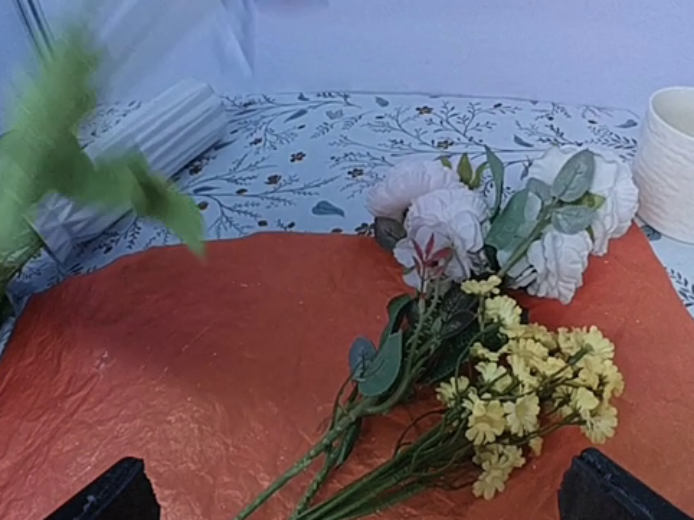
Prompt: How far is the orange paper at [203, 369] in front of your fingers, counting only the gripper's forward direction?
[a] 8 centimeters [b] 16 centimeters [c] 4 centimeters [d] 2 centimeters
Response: b

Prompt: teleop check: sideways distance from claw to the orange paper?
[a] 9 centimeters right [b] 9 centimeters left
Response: b

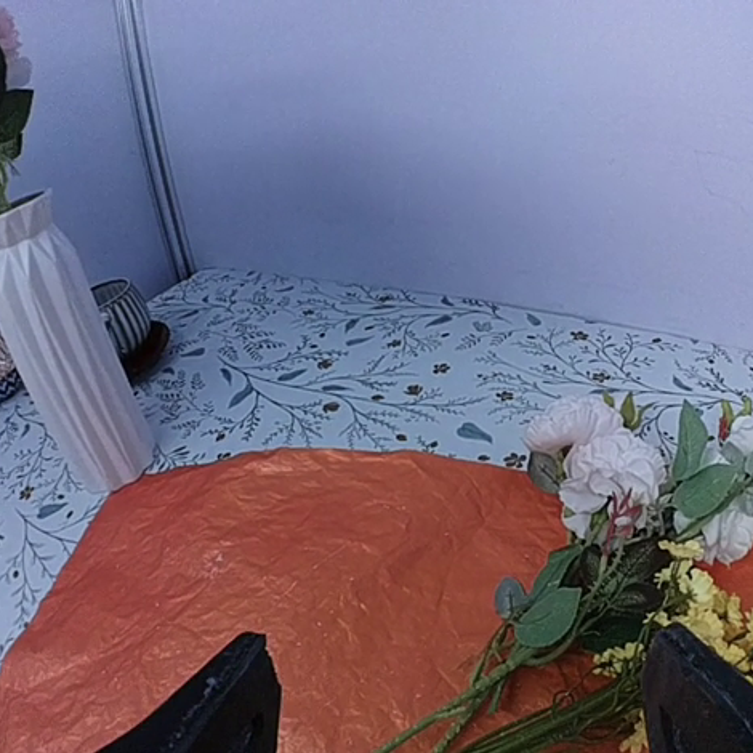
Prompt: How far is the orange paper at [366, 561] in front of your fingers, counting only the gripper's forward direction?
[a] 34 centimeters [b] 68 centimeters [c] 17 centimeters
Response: c

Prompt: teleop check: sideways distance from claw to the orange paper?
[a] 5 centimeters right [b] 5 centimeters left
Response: b

